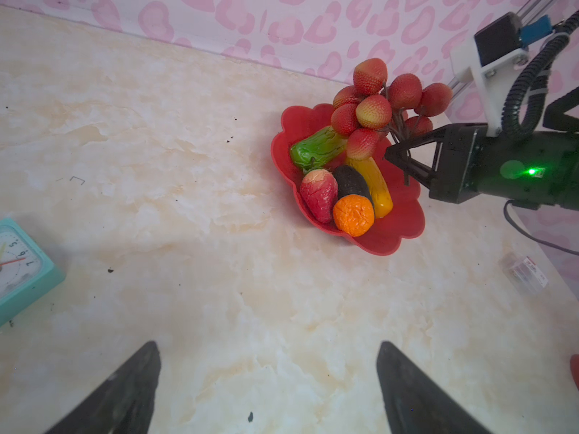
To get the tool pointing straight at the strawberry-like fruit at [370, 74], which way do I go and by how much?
Right 124 millimetres, up 99 millimetres.

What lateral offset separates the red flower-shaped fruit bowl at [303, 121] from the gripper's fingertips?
Right 62 millimetres.

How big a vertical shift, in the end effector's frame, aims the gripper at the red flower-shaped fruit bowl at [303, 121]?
Up 41 millimetres.

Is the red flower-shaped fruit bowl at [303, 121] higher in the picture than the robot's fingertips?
Yes.

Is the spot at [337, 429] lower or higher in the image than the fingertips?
Lower.

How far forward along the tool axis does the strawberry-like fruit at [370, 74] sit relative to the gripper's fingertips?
257 millimetres.

